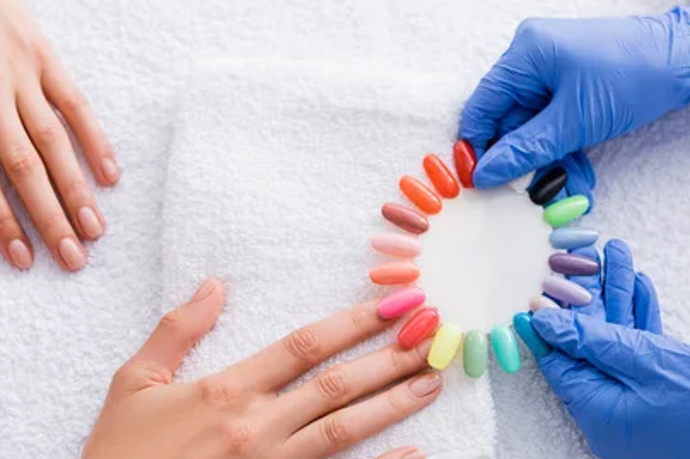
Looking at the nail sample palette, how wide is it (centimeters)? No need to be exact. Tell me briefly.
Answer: Looks like 16 centimetres.
